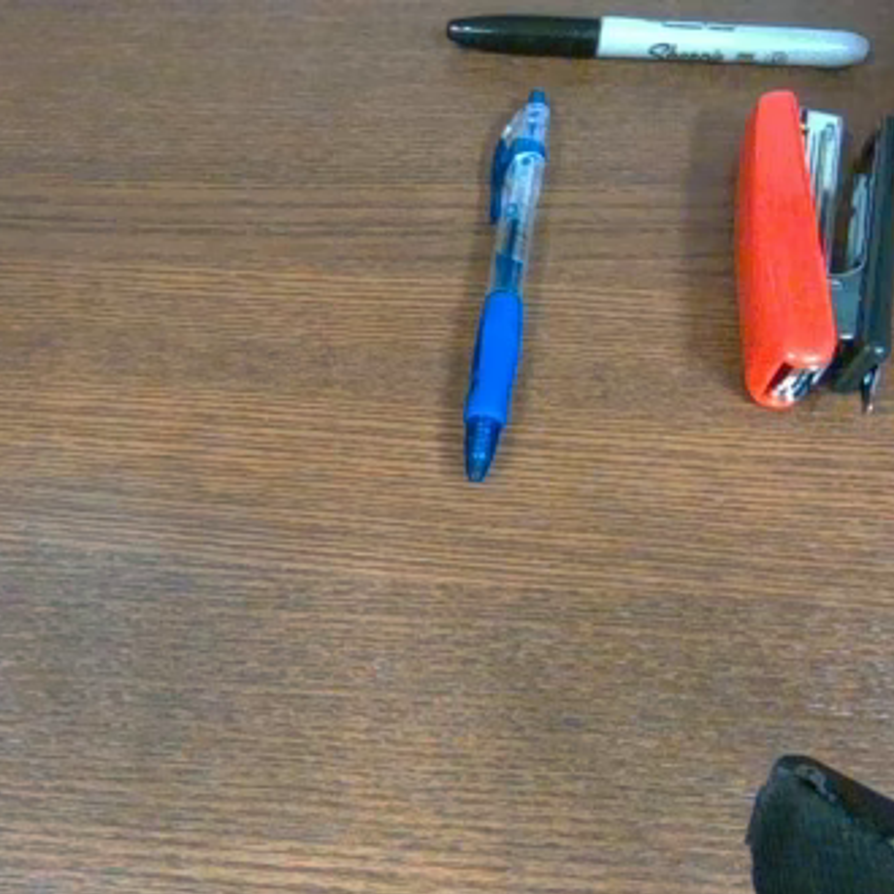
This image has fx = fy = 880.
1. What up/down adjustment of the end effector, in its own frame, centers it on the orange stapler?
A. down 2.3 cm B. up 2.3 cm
B.
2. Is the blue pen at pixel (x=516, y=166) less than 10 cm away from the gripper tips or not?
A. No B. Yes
A.
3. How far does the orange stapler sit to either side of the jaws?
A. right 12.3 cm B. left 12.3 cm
A.
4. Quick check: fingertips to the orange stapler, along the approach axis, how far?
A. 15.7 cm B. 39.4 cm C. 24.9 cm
A.
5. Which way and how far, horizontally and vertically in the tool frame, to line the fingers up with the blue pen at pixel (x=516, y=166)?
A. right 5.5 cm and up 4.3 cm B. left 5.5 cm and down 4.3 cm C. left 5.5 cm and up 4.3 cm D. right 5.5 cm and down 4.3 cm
A.
